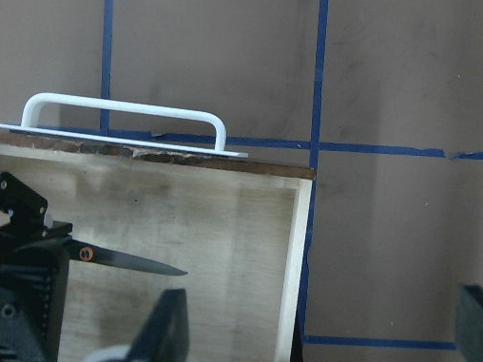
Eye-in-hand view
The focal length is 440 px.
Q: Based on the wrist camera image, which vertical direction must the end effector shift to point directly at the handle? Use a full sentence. Going by the hand-eye camera, the hand must shift toward the handle up.
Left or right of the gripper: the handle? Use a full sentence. Relative to my fingers, the handle is on my left.
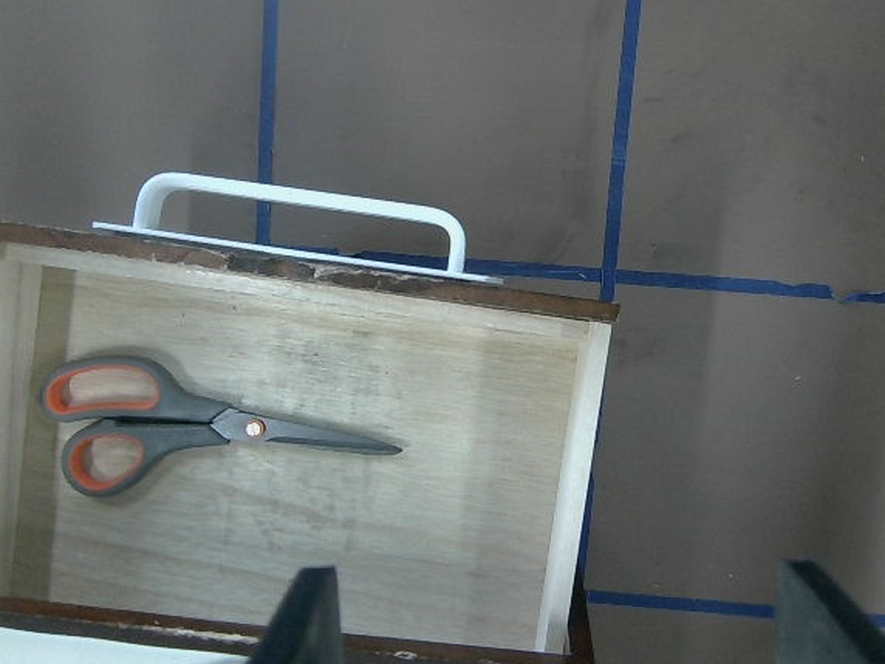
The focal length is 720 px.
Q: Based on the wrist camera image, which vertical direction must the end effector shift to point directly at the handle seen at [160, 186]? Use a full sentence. Going by the hand-eye camera, the hand must shift toward the handle seen at [160, 186] up.
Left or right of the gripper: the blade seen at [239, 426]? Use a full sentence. Relative to my fingers, the blade seen at [239, 426] is on my left.
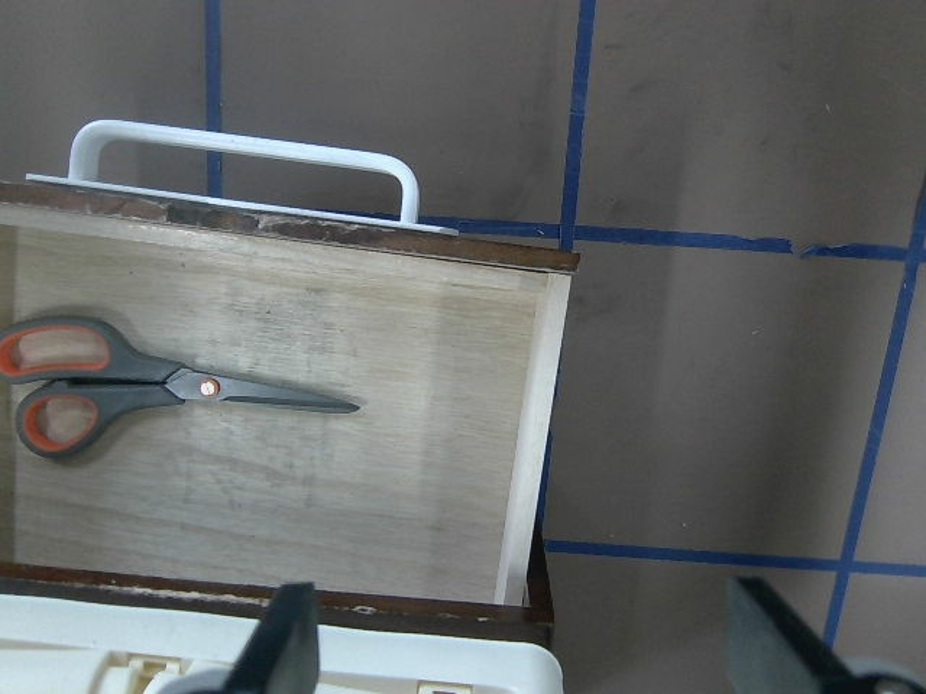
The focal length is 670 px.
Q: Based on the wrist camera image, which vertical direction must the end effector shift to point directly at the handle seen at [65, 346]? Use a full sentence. Going by the hand-eye camera, the hand must shift toward the handle seen at [65, 346] up.
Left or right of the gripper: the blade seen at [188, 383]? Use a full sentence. Relative to my fingers, the blade is on my left.
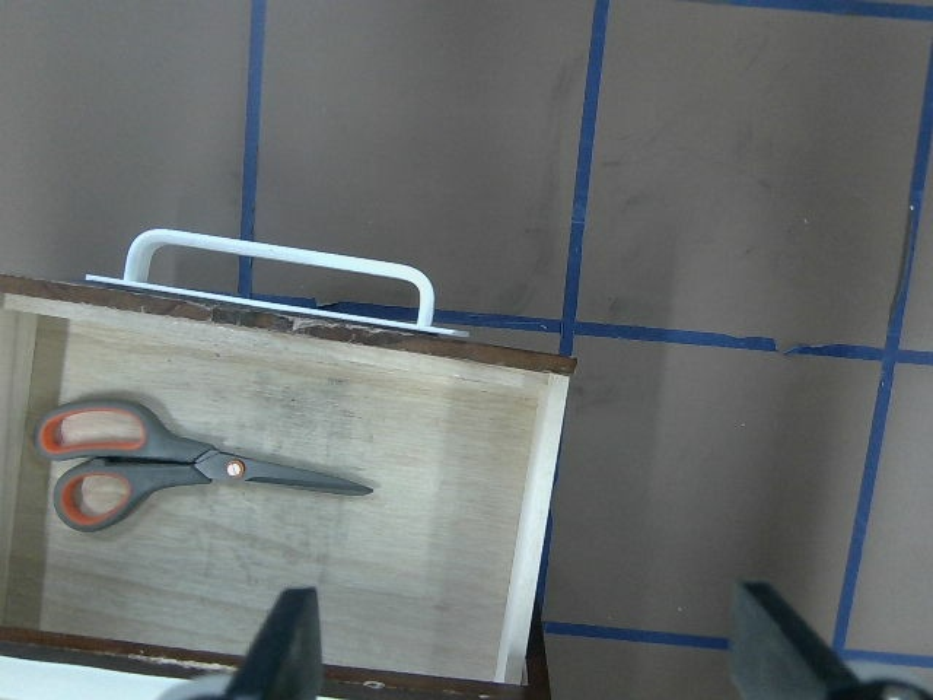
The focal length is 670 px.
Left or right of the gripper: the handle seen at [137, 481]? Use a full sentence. Relative to my fingers, the handle seen at [137, 481] is on my left.
